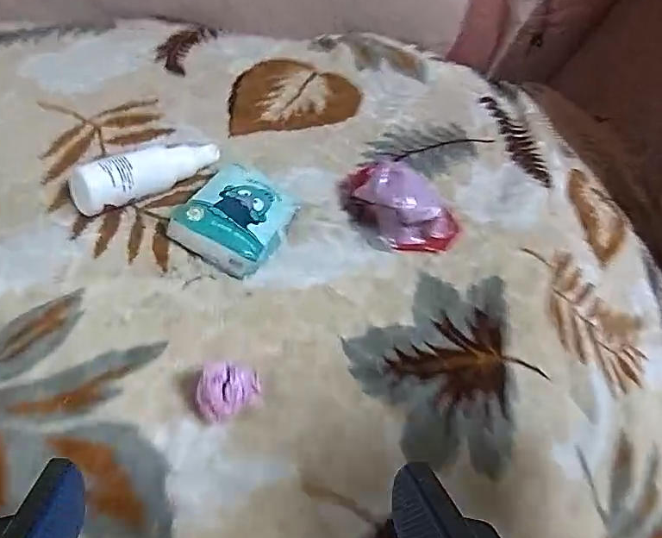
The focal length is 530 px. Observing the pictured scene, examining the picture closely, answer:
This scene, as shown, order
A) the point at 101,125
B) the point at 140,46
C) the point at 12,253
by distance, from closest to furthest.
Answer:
the point at 12,253
the point at 101,125
the point at 140,46

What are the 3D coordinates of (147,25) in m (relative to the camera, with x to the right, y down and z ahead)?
(-0.171, -0.248, 0.465)

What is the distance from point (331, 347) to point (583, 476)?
19.2 centimetres

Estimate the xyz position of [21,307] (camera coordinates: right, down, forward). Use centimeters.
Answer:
(-15.1, 1.6, 22.7)

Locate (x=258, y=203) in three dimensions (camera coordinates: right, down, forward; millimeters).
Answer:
(-43, -40, 312)

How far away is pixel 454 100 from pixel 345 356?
40.5 centimetres

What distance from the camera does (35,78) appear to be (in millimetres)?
345

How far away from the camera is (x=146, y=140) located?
0.341 meters

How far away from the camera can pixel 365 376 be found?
291mm

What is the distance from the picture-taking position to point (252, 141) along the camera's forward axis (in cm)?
38.4

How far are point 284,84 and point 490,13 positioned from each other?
1.321ft

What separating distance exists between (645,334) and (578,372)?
0.146 meters

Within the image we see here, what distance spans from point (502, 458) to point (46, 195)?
310 millimetres

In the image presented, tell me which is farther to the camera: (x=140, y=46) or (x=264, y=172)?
(x=140, y=46)

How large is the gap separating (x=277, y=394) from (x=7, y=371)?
0.439 feet

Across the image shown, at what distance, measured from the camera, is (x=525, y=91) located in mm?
716

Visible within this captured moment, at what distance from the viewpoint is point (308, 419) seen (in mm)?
258

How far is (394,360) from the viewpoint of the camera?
0.306 metres

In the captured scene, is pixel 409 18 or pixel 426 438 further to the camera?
pixel 409 18

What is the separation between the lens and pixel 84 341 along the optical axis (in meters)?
0.233

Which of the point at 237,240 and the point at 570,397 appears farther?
the point at 570,397

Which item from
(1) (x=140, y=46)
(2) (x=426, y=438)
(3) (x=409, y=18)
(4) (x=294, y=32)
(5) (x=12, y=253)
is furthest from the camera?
(3) (x=409, y=18)

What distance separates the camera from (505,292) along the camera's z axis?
38.3 cm
